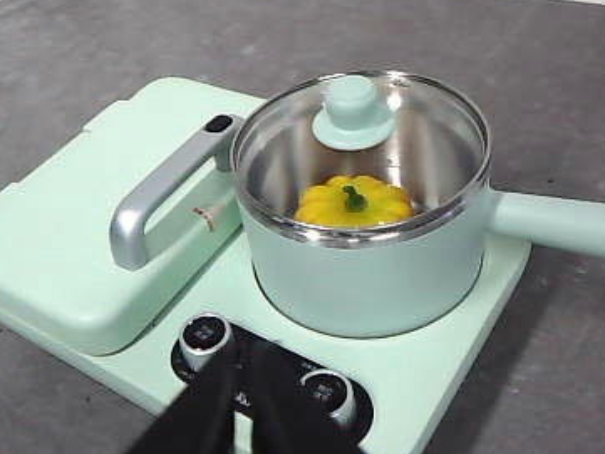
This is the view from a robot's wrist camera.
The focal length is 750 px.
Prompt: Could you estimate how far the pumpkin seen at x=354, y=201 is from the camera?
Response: Looks like 47.8cm.

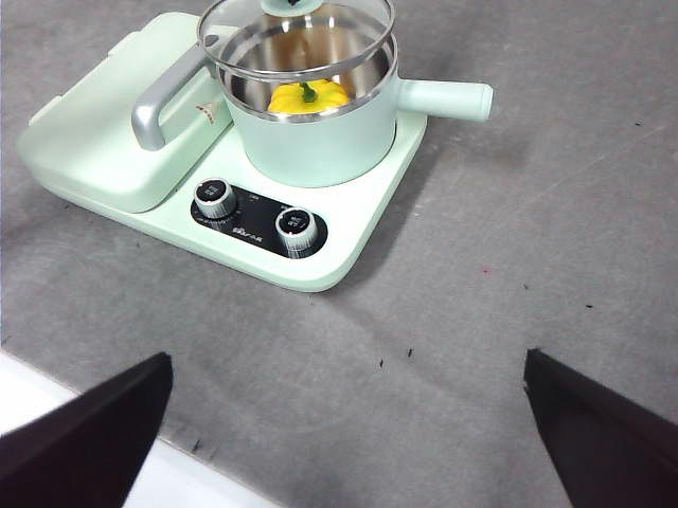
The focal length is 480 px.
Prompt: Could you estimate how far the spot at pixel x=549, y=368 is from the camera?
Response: Looks like 10.8cm.

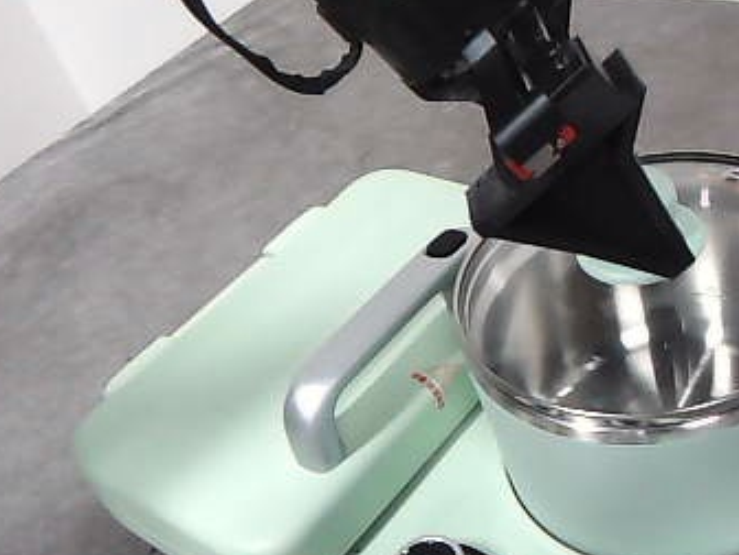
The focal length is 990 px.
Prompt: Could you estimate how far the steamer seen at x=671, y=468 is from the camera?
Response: Looks like 33.9cm.

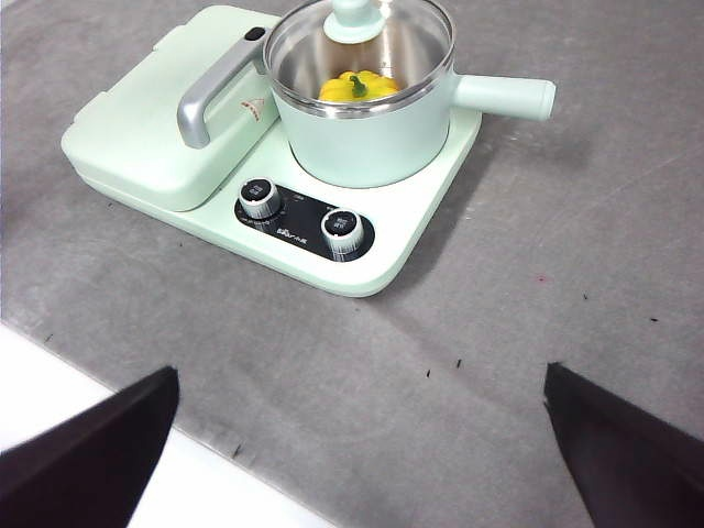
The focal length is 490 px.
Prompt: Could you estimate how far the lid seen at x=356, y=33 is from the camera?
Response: Looks like 38.5cm.

